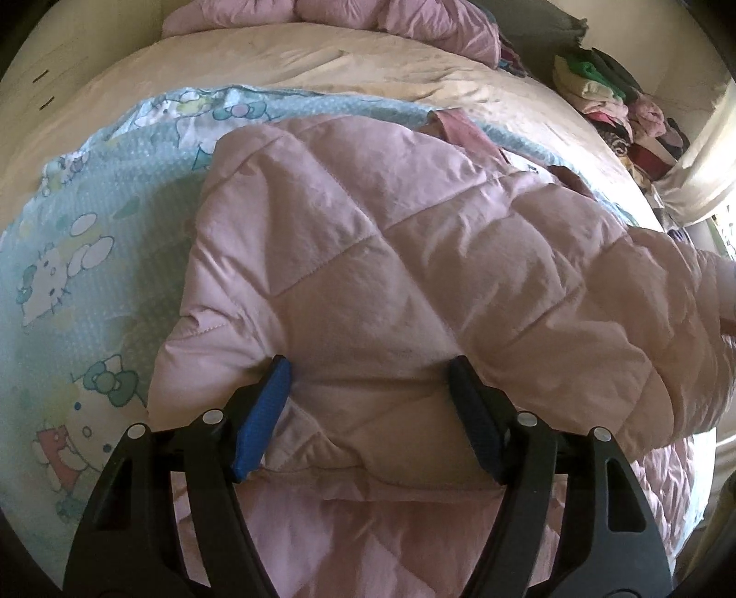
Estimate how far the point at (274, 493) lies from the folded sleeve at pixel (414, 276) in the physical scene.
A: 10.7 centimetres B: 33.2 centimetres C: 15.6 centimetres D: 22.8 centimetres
A
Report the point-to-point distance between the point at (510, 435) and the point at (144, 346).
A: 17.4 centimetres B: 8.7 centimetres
A
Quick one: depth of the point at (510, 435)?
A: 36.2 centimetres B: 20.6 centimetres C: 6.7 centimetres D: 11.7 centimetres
C
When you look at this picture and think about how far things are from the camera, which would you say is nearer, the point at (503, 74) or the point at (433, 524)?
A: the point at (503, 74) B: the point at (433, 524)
B
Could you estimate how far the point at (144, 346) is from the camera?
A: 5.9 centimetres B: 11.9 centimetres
B
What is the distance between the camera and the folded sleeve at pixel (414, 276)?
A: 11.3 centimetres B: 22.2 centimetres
A
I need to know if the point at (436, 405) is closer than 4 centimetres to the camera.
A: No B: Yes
A
